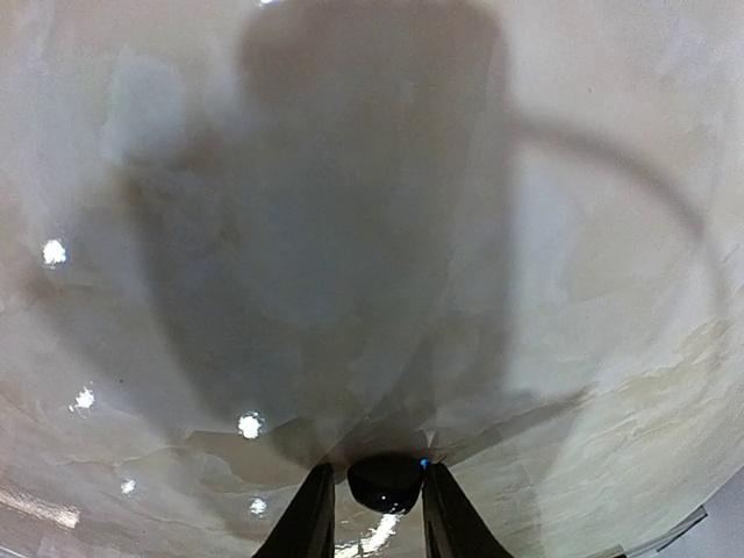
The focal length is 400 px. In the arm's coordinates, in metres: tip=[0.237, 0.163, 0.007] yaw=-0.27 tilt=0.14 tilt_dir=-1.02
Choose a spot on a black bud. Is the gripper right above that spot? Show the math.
Black bud: at (386, 484)
Where the gripper would land: (378, 482)
Gap right in the picture ≈ 0.001 m
Gap up in the picture ≈ 0.007 m
Picture right, in the arm's axes = (cos(yaw), sin(yaw)) = (cos(-0.27), sin(-0.27)) = (0.964, -0.267)
Picture up, in the arm's axes = (-sin(yaw), cos(yaw)) = (0.267, 0.964)
Move = gap right × picture right + gap up × picture up = 0.001 × (0.964, -0.267) + 0.007 × (0.267, 0.964) = (0.003, 0.006) m
New position = tip + move = (0.237, 0.163) + (0.003, 0.006) = (0.240, 0.169) m
Length of the move = √(0.003² + 0.006²) = 0.007 m
Lined up (within 0.02 m)? 0.007 < 0.02, so yes
